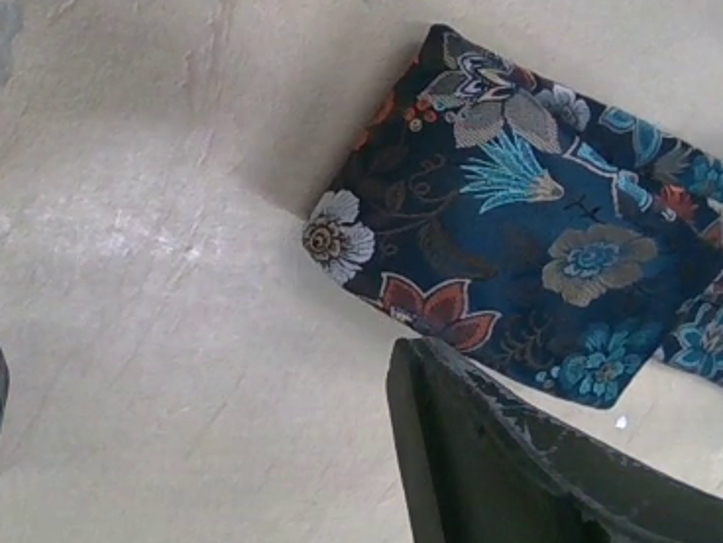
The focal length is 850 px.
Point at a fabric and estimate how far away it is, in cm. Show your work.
Pixel: (566, 244)
Endpoints: (564, 398), (690, 146)
Size in the image = sqrt((690 - 564)^2 + (398 - 146)^2) = 282 px
Actual size ≈ 6.6 cm
Depth = focal length * actual size / size in the image = 850 * 6.6 / 282 = 19.9 cm
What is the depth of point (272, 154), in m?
0.212
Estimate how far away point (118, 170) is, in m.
0.198
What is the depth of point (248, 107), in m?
0.205
